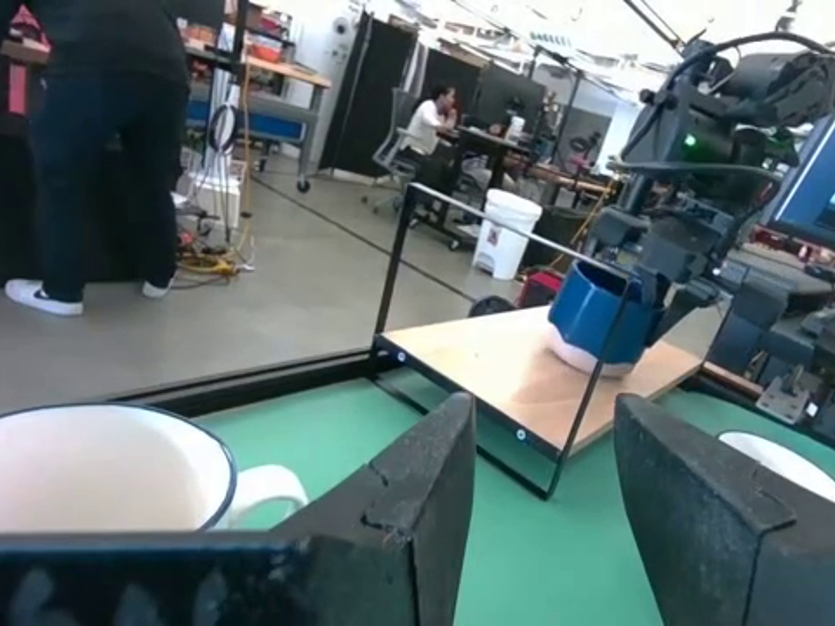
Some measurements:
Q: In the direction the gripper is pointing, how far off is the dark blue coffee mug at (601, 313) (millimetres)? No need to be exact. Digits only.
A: 414
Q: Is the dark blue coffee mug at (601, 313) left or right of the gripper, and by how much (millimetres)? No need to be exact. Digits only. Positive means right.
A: 89
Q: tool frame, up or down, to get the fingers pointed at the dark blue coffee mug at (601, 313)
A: down
